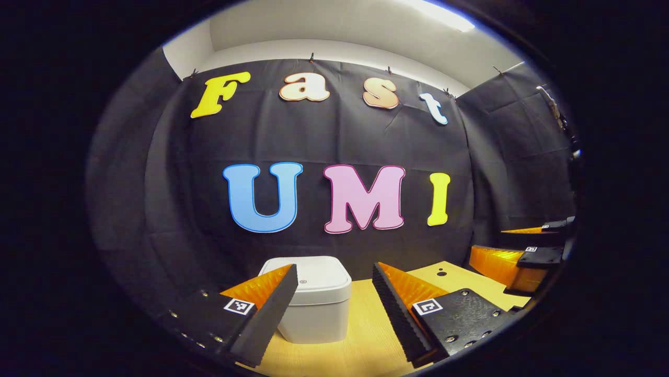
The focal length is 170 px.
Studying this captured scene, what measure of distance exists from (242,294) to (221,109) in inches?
35.01

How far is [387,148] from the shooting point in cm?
72.2

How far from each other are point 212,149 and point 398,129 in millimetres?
891

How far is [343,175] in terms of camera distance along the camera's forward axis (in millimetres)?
689

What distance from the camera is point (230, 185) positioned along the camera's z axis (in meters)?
0.593

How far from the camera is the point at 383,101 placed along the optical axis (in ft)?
2.420

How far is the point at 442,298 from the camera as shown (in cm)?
6.1

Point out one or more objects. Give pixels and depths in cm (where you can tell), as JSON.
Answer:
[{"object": "pale wooden desk", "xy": [360, 335]}, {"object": "white bin", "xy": [313, 298], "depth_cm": 27.1}]

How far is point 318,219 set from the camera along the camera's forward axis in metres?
0.677

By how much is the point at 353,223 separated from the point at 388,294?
60.9cm

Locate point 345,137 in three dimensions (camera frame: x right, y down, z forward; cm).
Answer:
(4.6, -27.7, 70.6)

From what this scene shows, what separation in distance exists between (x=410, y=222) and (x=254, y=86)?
1091mm

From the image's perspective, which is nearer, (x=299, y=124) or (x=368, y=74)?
(x=299, y=124)

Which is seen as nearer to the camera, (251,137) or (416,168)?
(251,137)

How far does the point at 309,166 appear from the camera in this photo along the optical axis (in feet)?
2.218

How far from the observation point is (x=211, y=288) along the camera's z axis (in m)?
0.578

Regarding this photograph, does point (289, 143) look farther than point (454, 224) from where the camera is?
No

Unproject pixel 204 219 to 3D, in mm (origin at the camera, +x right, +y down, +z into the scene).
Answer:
(-595, 136, 581)
